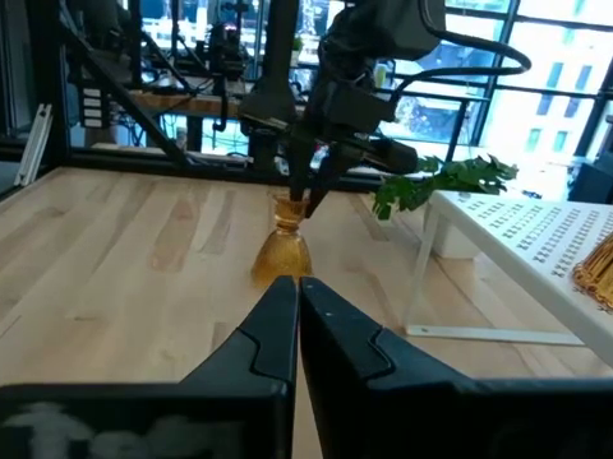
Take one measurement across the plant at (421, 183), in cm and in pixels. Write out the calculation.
Physical size ≈ 16.5 cm
Opposite edges: (375, 194), (506, 165)
Size in pixels = sqrt((506 - 375)^2 + (194 - 165)^2) = 134 px
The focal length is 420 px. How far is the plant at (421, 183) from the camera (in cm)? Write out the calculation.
Depth = focal length * physical size / size in pixels = 420 * 16.5 / 134 = 51.7 cm
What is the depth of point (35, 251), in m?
0.460
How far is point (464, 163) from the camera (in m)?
0.512
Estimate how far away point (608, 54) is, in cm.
343.0
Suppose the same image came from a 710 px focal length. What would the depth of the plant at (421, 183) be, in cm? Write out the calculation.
Depth = focal length * physical size / size in pixels = 710 * 16.5 / 134 = 87.4 cm
